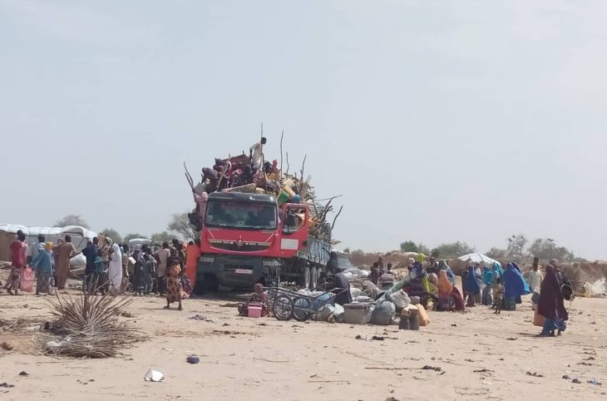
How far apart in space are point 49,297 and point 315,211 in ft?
29.8

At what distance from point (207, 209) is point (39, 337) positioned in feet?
36.7

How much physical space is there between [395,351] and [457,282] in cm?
3458

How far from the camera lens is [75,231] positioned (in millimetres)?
41656

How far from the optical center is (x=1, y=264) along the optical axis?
113ft

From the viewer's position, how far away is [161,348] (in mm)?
11062

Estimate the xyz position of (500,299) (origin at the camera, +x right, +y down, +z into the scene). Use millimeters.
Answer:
(5307, 2659, 23109)

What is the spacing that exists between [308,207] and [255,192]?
1530mm

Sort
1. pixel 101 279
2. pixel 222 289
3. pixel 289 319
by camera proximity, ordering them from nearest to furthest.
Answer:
1. pixel 289 319
2. pixel 101 279
3. pixel 222 289

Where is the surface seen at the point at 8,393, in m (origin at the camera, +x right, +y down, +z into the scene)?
(-2.70, 1.76, 7.84)

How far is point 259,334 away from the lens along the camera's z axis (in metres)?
13.5

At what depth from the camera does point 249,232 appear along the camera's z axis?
21547 millimetres

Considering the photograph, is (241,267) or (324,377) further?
(241,267)

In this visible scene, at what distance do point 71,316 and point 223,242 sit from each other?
10696 millimetres

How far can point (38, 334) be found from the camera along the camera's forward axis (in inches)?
425

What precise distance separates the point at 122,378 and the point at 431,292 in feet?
46.4

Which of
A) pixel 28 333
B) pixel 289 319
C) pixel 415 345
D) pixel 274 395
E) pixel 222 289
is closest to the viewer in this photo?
pixel 274 395

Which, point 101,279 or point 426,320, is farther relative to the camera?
point 101,279

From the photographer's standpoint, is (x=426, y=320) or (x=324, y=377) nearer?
(x=324, y=377)

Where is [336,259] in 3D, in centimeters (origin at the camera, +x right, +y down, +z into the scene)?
(115, 205, 2988)

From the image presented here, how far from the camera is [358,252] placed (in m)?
77.1

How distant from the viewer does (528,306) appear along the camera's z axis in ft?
92.8

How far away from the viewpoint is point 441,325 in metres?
18.0
